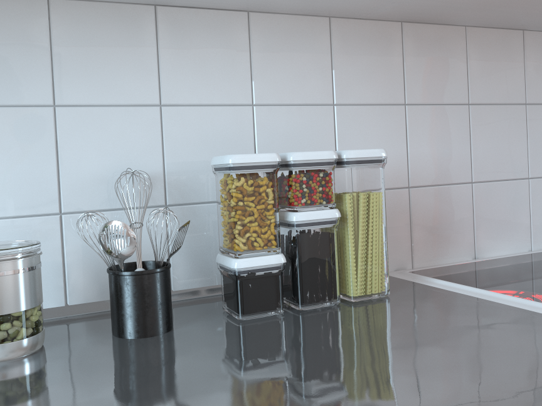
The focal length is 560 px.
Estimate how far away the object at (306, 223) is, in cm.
95.5
